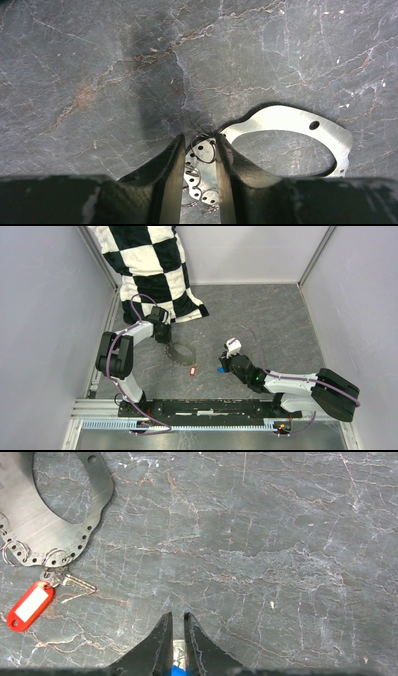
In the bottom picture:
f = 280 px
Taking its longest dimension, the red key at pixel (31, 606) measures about 4.8 centimetres.
